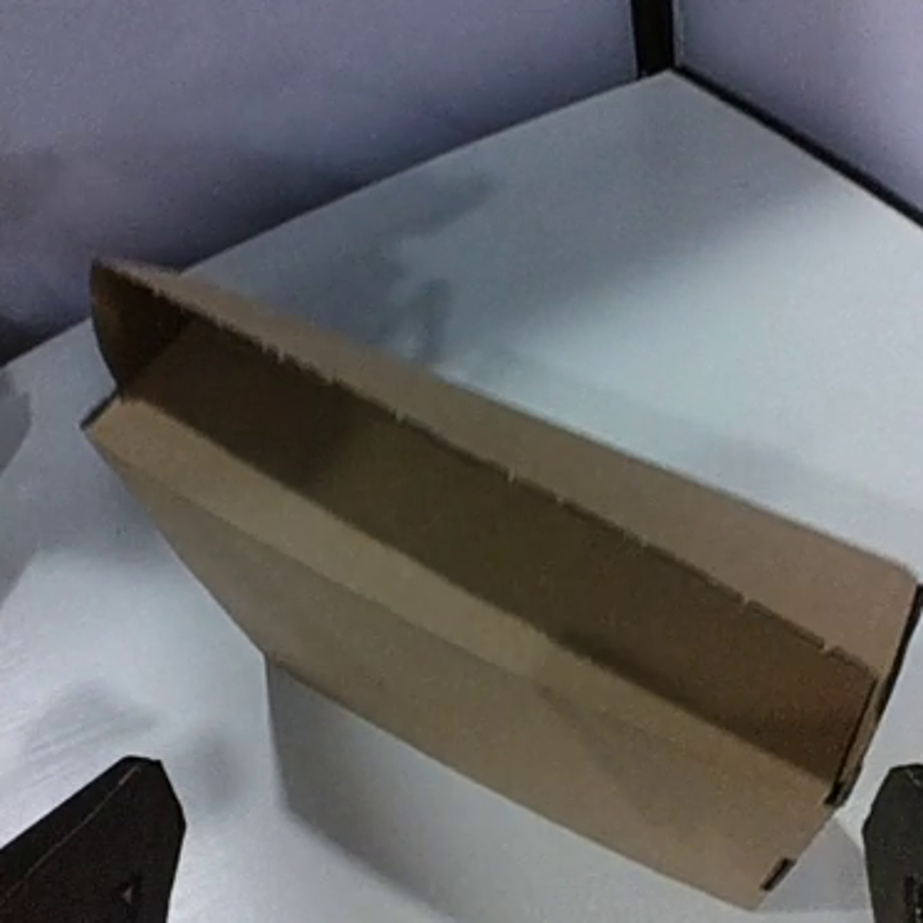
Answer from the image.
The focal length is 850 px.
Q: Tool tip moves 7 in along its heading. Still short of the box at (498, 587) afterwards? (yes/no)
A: No
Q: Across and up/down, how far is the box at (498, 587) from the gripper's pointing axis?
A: Left 0.3 in and down 1.9 in
